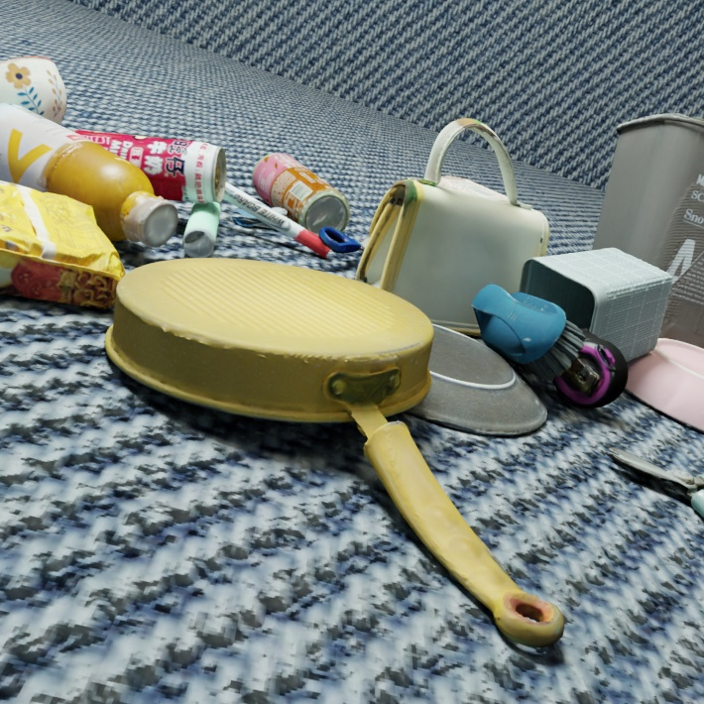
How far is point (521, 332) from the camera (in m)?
0.70
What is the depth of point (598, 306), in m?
0.77
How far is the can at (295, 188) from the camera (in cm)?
97.6
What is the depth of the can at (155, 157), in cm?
79.7
